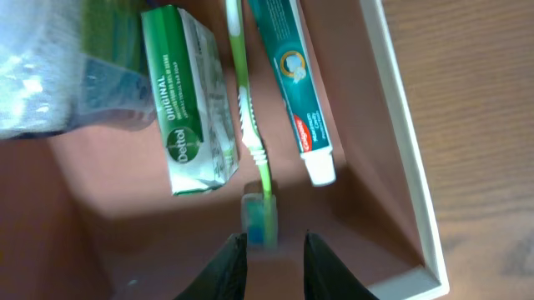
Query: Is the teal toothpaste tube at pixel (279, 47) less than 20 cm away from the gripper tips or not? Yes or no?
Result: Yes
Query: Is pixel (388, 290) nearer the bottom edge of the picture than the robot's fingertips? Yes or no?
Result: Yes
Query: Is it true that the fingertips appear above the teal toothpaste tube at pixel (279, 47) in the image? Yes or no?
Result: No
